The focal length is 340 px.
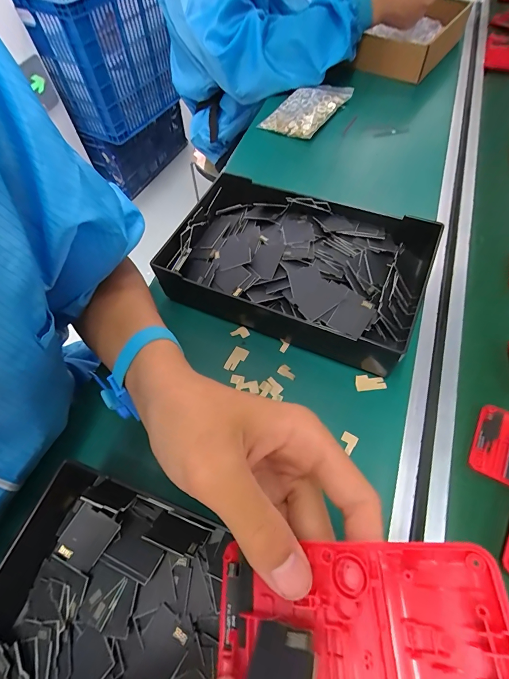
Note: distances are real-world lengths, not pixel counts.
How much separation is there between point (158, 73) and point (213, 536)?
1.560 metres

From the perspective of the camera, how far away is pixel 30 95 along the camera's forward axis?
19.5 cm

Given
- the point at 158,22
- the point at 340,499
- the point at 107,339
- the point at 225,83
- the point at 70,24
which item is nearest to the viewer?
the point at 340,499

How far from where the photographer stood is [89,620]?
8.76 inches

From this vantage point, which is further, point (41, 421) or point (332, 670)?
point (41, 421)

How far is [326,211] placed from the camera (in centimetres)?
37.0

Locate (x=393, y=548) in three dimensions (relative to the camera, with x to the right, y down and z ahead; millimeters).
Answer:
(56, 85, 137)

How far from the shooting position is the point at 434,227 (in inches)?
13.49

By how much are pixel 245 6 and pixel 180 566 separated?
79.0 centimetres

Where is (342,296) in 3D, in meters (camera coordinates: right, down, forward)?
(0.080, -0.040, 0.308)

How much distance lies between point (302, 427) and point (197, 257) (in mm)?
254

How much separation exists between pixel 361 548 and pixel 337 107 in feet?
2.018

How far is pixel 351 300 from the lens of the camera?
30.8 centimetres

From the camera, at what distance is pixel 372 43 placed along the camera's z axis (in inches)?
22.66

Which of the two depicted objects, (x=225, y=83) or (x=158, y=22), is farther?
(x=158, y=22)

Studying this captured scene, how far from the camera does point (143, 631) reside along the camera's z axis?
8.72 inches

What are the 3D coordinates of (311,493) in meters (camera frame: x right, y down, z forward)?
(0.030, 0.082, 0.181)

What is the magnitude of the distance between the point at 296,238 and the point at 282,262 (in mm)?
39

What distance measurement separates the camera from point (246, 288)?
326 millimetres

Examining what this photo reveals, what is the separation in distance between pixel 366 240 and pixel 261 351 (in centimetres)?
15.7

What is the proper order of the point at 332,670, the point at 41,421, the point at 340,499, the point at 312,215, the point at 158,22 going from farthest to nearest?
the point at 158,22 → the point at 312,215 → the point at 41,421 → the point at 340,499 → the point at 332,670

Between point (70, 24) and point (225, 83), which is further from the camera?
point (70, 24)

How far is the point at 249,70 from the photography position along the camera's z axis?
57.5 cm
